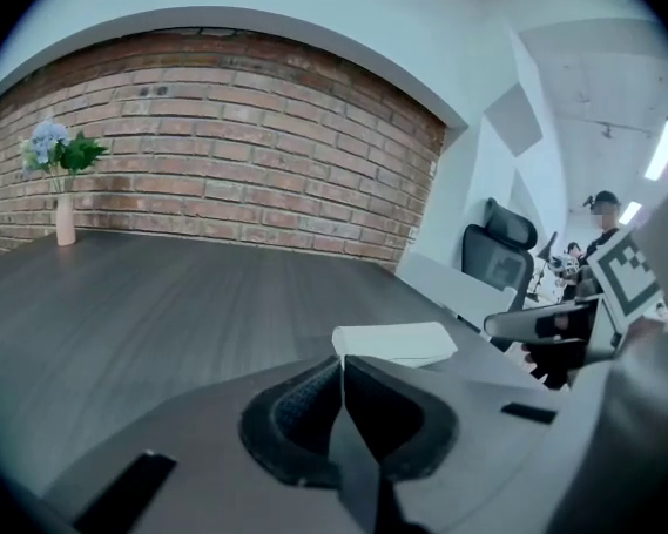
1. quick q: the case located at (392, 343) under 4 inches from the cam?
no
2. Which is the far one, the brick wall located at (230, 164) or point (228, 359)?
brick wall located at (230, 164)
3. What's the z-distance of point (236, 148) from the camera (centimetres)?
42.0
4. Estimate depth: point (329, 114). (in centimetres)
46.3
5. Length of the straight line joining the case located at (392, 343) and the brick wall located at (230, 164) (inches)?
23.0
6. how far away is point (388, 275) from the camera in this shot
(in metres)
0.552
